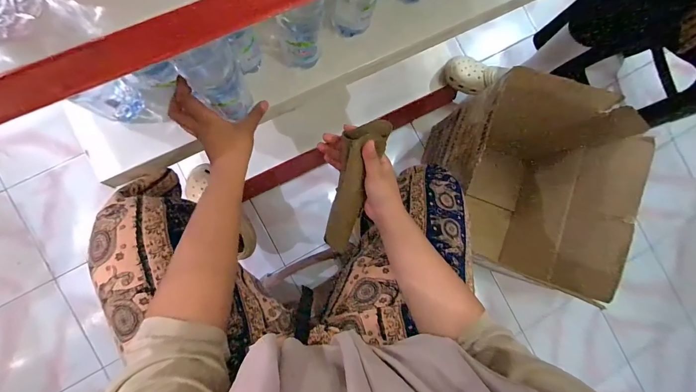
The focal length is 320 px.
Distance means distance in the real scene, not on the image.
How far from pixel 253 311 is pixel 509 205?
37.34 inches

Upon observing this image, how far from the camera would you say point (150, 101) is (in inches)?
19.93

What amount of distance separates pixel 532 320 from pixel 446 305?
1.02m

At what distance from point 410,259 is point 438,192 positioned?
0.14m

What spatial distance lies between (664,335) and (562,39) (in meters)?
1.19

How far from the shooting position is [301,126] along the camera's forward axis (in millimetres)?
942

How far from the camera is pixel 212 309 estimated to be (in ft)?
1.22

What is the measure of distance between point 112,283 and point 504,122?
1053mm

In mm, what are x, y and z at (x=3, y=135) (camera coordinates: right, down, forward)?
(-962, -170, 890)

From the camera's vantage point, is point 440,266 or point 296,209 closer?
point 440,266

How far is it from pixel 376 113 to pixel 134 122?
0.70 metres

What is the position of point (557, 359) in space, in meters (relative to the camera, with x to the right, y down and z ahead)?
(0.769, 0.601, 1.174)

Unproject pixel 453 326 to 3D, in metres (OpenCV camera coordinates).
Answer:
(0.138, 0.171, 0.418)

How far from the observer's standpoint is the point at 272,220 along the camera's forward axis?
3.325ft

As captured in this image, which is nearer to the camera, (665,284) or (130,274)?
(130,274)

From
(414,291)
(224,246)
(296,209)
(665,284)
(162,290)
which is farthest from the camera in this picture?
(665,284)

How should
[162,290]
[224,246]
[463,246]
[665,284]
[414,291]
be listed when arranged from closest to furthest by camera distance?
[162,290] → [224,246] → [414,291] → [463,246] → [665,284]

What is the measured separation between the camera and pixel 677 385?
1.15 metres

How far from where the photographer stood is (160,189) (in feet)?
1.80

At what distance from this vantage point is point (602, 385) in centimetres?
113.9

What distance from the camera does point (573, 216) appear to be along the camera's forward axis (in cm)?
86.5

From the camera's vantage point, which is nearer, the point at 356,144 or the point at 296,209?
the point at 356,144

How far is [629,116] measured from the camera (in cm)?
72.2
